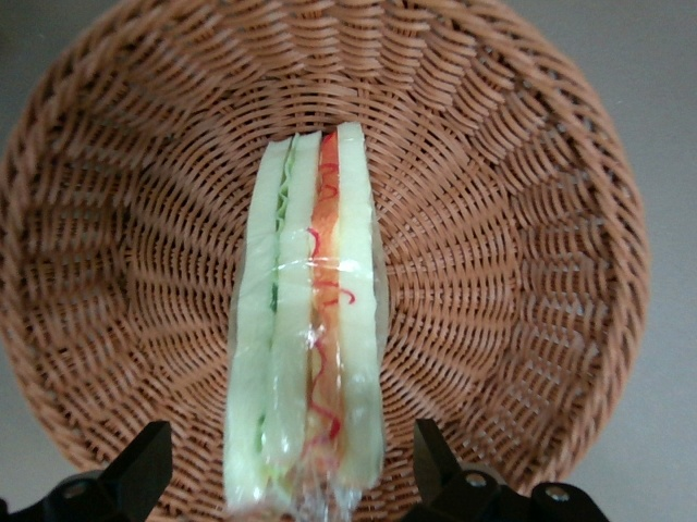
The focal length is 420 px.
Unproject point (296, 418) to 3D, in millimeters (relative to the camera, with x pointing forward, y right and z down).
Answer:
(127, -16, 46)

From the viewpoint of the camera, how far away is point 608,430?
0.862ft

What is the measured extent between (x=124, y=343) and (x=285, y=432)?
0.16 metres

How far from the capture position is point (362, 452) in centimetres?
12.5

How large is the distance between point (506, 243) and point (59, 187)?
8.63 inches

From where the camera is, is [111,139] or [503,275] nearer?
[111,139]

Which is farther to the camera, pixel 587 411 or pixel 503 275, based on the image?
pixel 503 275

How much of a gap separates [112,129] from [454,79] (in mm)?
158

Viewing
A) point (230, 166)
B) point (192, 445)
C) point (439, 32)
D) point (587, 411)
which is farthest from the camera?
point (192, 445)

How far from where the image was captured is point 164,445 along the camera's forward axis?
5.25 inches

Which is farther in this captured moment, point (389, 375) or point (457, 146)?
point (389, 375)

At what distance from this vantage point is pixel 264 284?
15.0cm

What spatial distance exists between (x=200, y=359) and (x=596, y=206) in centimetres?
21.7

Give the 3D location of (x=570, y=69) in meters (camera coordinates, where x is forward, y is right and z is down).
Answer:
(0.163, 0.085, -0.077)

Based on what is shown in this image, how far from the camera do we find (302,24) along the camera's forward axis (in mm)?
180

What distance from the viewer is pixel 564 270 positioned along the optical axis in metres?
0.20

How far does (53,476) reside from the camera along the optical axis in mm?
281

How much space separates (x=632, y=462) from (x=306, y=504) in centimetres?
24.6

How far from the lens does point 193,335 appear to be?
0.24 m

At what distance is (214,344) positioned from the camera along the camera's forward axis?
241 mm

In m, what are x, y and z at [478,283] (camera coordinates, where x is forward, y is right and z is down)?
(0.229, 0.069, 0.009)

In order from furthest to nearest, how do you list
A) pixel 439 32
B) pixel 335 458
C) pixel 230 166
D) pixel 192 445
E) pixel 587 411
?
pixel 192 445, pixel 230 166, pixel 587 411, pixel 439 32, pixel 335 458

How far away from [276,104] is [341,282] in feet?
0.38
